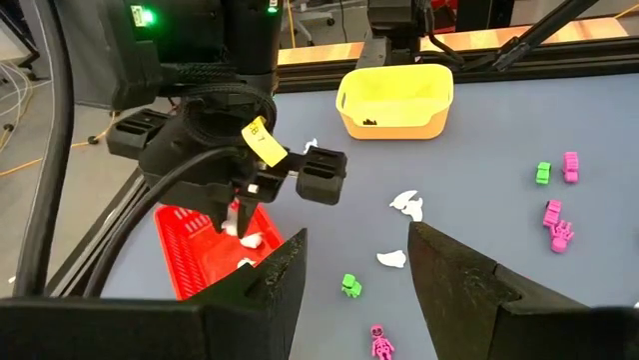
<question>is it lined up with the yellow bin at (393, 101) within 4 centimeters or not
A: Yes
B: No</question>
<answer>B</answer>
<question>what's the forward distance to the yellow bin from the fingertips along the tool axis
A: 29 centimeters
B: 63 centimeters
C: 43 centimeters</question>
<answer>C</answer>
